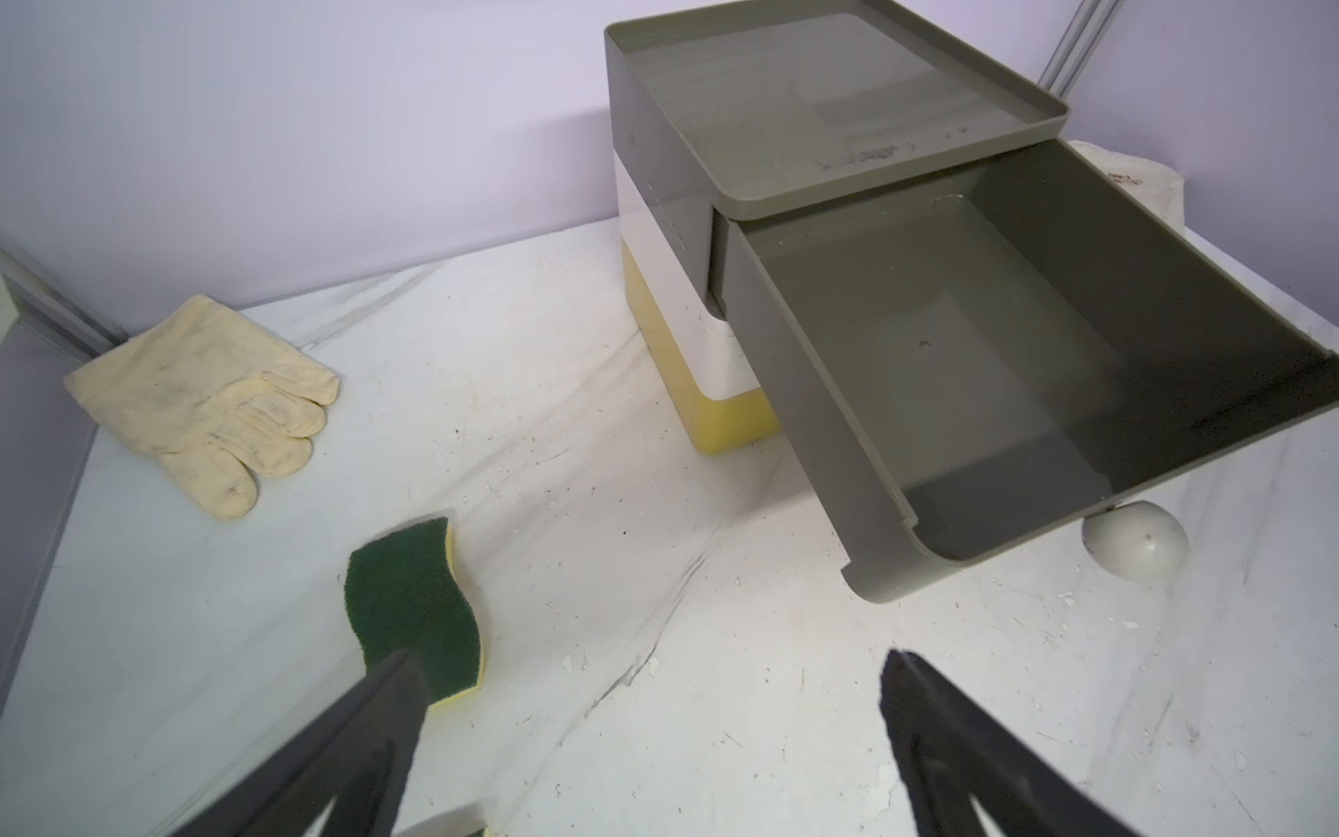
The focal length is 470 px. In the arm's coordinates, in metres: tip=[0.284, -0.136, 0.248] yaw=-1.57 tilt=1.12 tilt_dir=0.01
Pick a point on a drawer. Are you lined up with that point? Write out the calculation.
Drawer: pixel (1006, 356)
Going straight down, the gripper lands at: (665, 753)
Error right in the image ≈ 0.184 m
Error up in the image ≈ 0.154 m
Image right, in the arm's axes = (cos(yaw), sin(yaw)) = (cos(-1.57), sin(-1.57)) = (0.001, -1.000)
Image up, in the arm's axes = (-sin(yaw), cos(yaw)) = (1.000, 0.001)
Move = error right * image right + error up * image up = 0.184 * (0.001, -1.000) + 0.154 * (1.000, 0.001) = (0.154, -0.184) m
New position = tip + move = (0.284, -0.136) + (0.154, -0.184) = (0.438, -0.320) m
Length of the move = sqrt(0.154^2 + (-0.184)^2) = 0.240 m
Lined up (within 0.02 m)? 0.240 >= 0.02, so no
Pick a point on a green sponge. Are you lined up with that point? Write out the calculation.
Green sponge: pixel (406, 605)
Going straight down, the gripper lands at: (665, 753)
Error right in the image ≈ -0.167 m
Error up in the image ≈ 0.074 m
Image right, in the arm's axes = (cos(yaw), sin(yaw)) = (cos(-1.57), sin(-1.57)) = (0.001, -1.000)
Image up, in the arm's axes = (-sin(yaw), cos(yaw)) = (1.000, 0.001)
Move = error right * image right + error up * image up = -0.167 * (0.001, -1.000) + 0.074 * (1.000, 0.001) = (0.074, 0.167) m
New position = tip + move = (0.284, -0.136) + (0.074, 0.167) = (0.358, 0.031) m
Length of the move = sqrt(0.074^2 + 0.167^2) = 0.183 m
Lined up (within 0.02 m)? 0.183 >= 0.02, so no
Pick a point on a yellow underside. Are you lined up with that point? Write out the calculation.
Yellow underside: pixel (732, 423)
Going straight down, the gripper lands at: (665, 753)
Error right in the image ≈ 0.053 m
Error up in the image ≈ 0.188 m
Image right, in the arm's axes = (cos(yaw), sin(yaw)) = (cos(-1.57), sin(-1.57)) = (0.001, -1.000)
Image up, in the arm's axes = (-sin(yaw), cos(yaw)) = (1.000, 0.001)
Move = error right * image right + error up * image up = 0.053 * (0.001, -1.000) + 0.188 * (1.000, 0.001) = (0.188, -0.053) m
New position = tip + move = (0.284, -0.136) + (0.188, -0.053) = (0.472, -0.189) m
Length of the move = sqrt(0.188^2 + (-0.053)^2) = 0.195 m
Lined up (within 0.02 m)? 0.195 >= 0.02, so no
